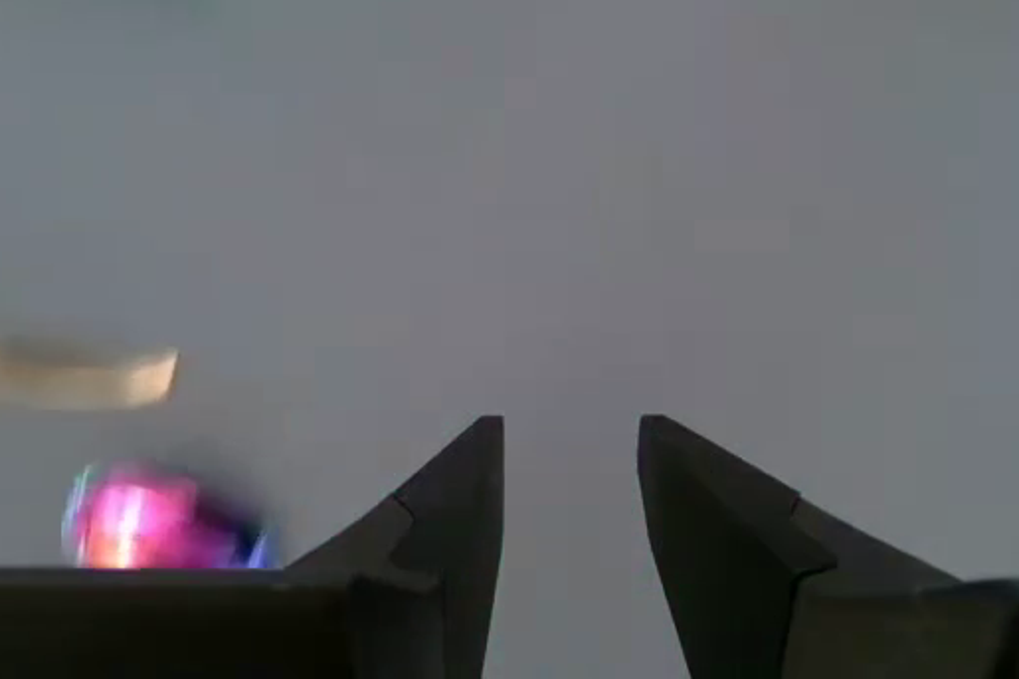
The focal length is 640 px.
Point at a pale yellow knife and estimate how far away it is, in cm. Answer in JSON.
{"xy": [44, 375], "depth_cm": 22.4}
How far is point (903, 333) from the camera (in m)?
0.226
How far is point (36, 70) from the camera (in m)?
0.234
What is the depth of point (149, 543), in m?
0.201
